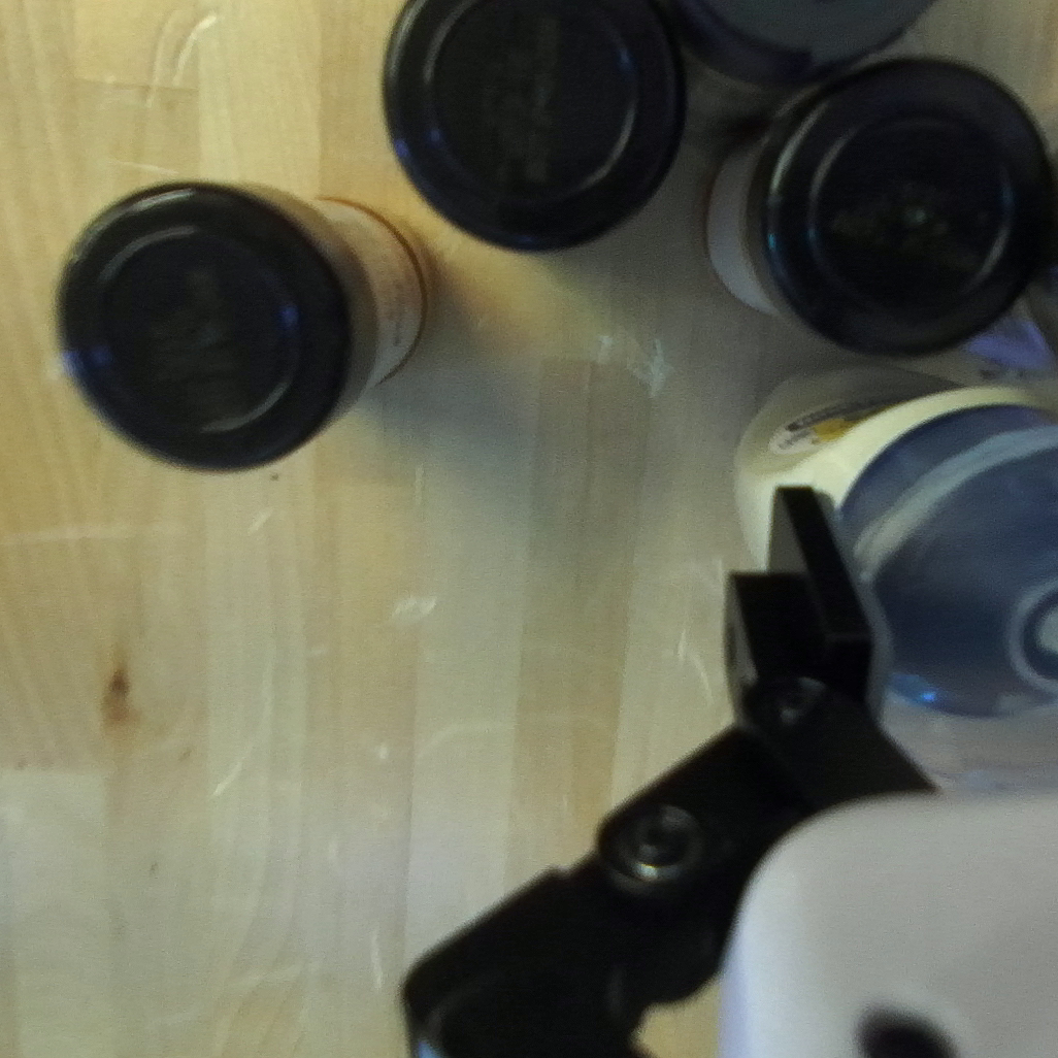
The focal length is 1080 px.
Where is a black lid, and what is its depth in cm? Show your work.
Position in the image: (534, 83)
Endpoints: (389, 125), (682, 125)
Size in pixels = 682 - 389 = 293 px
Actual size ≈ 4.3 cm
Distance from the camera = focal length · actual size / size in pixels = 1080 · 4.3 / 293 = 15.8 cm
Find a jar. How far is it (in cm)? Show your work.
Position in the image: (878, 218)
Endpoints: (807, 97), (968, 338)
Size in pixels = √((968 - 807)² + (338 - 97)²) = 290 px
Actual size ≈ 4.4 cm
Distance from the camera = focal length · actual size / size in pixels = 1080 · 4.4 / 290 = 16.4 cm
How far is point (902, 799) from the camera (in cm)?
10.4
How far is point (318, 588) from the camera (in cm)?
28.9
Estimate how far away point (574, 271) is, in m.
0.268
